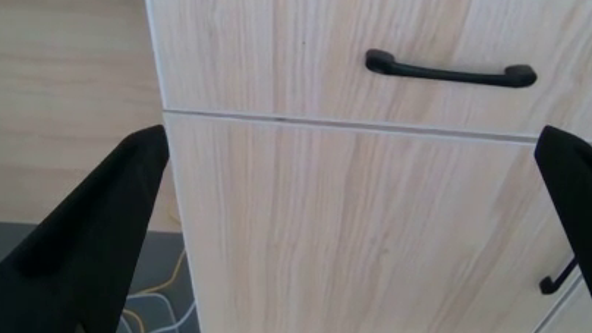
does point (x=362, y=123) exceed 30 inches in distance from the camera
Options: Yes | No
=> No
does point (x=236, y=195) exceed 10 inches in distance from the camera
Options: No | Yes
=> Yes
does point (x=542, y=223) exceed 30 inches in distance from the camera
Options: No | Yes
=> No
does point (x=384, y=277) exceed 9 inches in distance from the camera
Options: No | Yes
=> Yes
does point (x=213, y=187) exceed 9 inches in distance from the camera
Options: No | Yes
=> Yes
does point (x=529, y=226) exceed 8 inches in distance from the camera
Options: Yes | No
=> Yes
